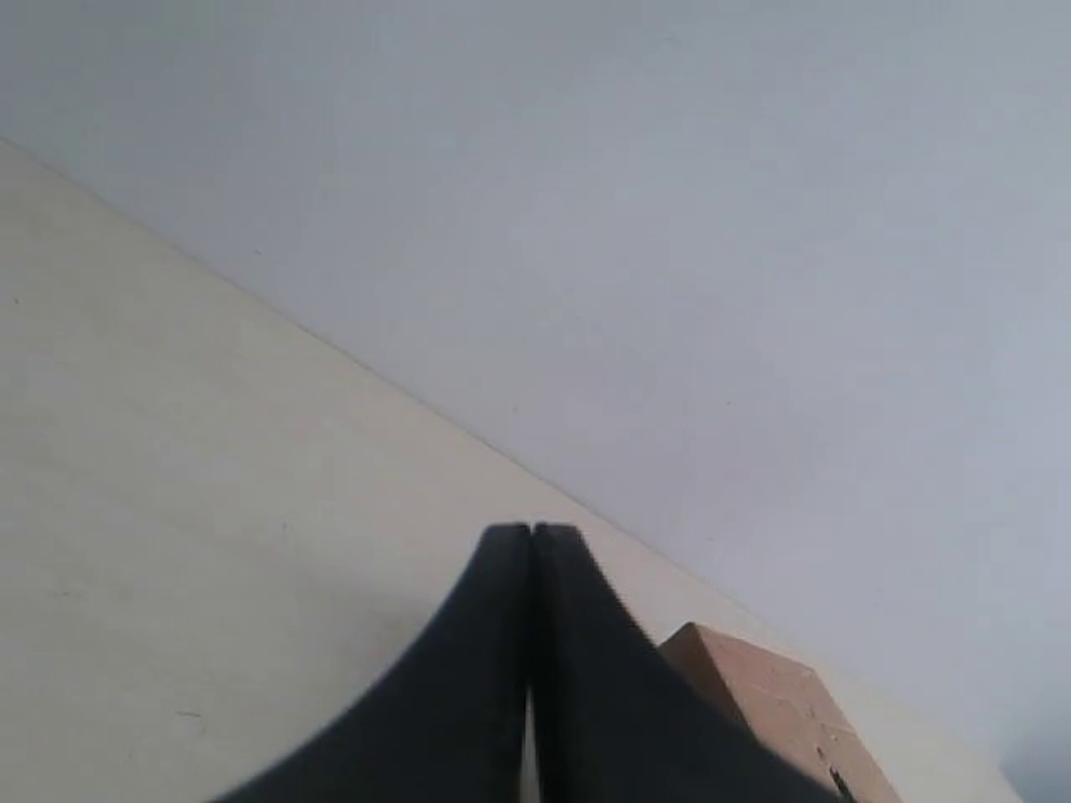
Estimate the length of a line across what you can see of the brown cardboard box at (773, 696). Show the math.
Real size ≈ 15.2 cm
Endpoints: (680, 629), (884, 776)
Size in the image = sqrt((884 - 680)^2 + (776 - 629)^2) = 251 px
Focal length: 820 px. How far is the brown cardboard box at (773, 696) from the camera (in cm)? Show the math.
Distance = focal length * real size / size in the image = 820 * 15.2 / 251 = 49.7 cm
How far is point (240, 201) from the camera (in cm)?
63.3
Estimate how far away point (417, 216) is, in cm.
64.9
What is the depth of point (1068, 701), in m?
0.957
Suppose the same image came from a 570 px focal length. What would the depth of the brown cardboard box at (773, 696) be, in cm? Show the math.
Distance = focal length * real size / size in the image = 570 * 15.2 / 251 = 34.5 cm
